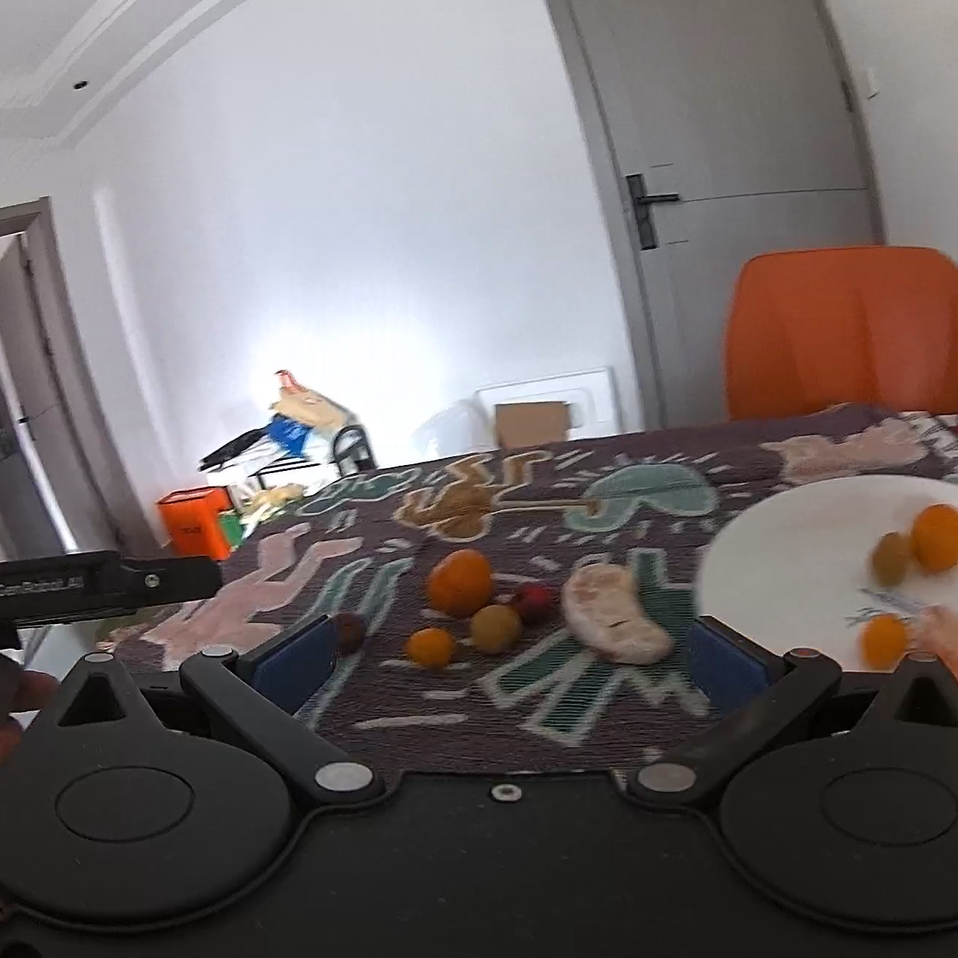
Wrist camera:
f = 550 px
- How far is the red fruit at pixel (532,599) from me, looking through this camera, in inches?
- approx. 12.0 in
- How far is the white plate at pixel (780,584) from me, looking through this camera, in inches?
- approx. 10.3 in
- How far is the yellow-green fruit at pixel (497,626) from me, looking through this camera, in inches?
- approx. 11.4 in
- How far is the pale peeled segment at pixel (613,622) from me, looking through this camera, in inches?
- approx. 10.7 in
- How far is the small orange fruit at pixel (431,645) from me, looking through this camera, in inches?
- approx. 11.3 in
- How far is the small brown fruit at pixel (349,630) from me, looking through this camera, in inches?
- approx. 12.3 in
